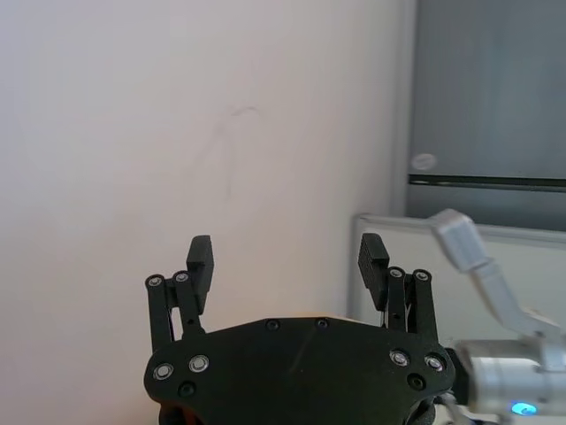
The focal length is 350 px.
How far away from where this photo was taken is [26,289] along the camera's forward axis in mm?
310

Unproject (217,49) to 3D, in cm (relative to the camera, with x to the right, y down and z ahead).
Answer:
(-8.3, -21.4, 44.9)

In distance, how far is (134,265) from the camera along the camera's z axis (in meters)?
0.40

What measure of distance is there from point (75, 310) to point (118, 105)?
21.3 cm

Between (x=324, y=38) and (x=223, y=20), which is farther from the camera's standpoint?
(x=324, y=38)

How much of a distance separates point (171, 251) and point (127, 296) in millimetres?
74

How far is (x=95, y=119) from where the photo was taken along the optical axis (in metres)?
0.33

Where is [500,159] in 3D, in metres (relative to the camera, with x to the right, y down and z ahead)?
(0.652, -0.161, 1.028)

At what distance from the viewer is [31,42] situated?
0.28 metres

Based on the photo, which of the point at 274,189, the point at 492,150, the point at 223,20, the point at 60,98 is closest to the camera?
the point at 60,98

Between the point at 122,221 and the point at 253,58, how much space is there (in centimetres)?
30.2

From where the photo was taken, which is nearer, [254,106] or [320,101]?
[254,106]

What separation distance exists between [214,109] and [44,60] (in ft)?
0.68

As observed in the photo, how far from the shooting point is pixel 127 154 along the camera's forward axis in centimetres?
36.7

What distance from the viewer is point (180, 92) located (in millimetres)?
411

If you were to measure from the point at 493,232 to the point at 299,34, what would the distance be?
53.2 centimetres

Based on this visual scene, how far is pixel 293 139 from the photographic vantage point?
24.59 inches

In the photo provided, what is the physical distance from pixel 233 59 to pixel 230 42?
0.83 inches

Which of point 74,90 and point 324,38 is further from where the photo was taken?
point 324,38

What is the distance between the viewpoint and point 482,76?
102.1cm

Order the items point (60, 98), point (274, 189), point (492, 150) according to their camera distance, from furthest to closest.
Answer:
1. point (492, 150)
2. point (274, 189)
3. point (60, 98)

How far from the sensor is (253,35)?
1.646 ft

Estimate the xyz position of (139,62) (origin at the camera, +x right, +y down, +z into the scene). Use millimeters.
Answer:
(-148, -157, 358)
